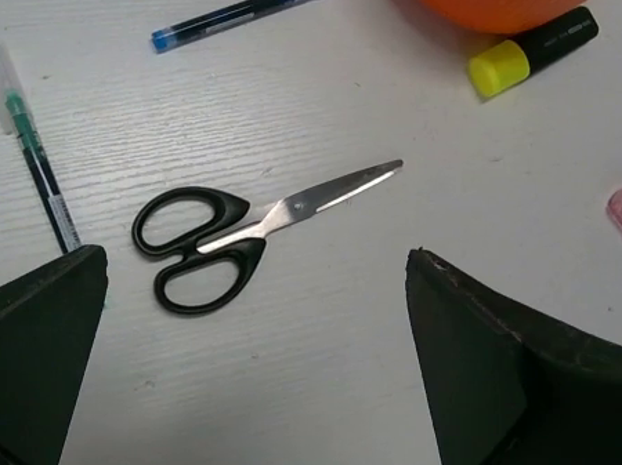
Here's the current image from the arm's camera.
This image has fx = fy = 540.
| measured depth of the black-handled scissors located at (242, 228) | 284 mm |
| camera depth of the thin dark pen located at (35, 145) | 256 mm |
| farther from camera (the point at (14, 134) vs the point at (349, 348)) | the point at (349, 348) |
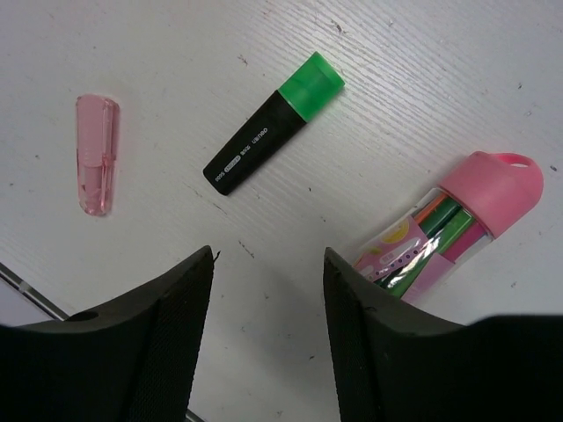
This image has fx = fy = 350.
| measured depth of the pink highlighter located at (95, 154) | 240 mm |
| camera depth of the green-capped marker located at (273, 123) | 210 mm |
| farther from camera (the point at (245, 83) vs the point at (226, 384)) | the point at (226, 384) |
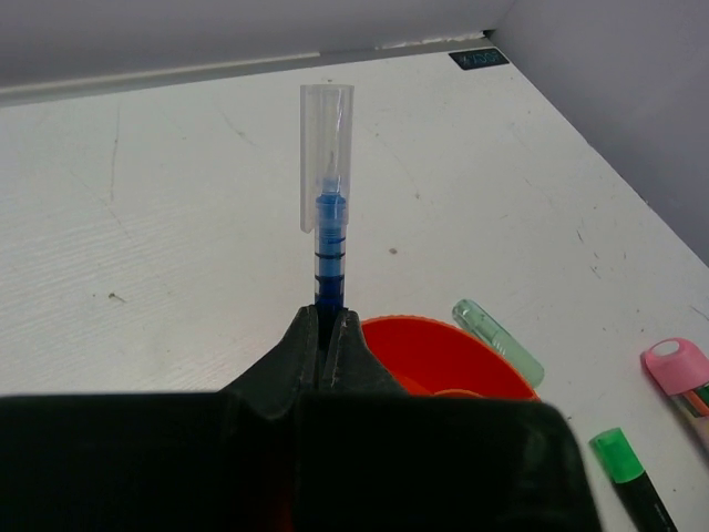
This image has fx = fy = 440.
| measured depth of the blue pen located at (329, 237) | 131 mm |
| camera depth of the point at (161, 103) | 352 mm |
| farther from camera (the point at (204, 54) vs the point at (120, 147)) | the point at (204, 54) |
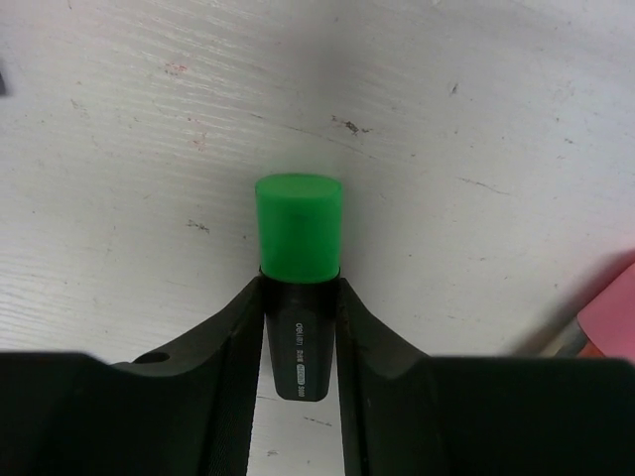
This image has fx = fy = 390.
| measured depth of the point at (499, 256) | 141 mm |
| camera depth of the green-capped marker located at (298, 226) | 117 mm |
| farther from camera (the point at (299, 297) vs the point at (446, 338)) | the point at (446, 338) |
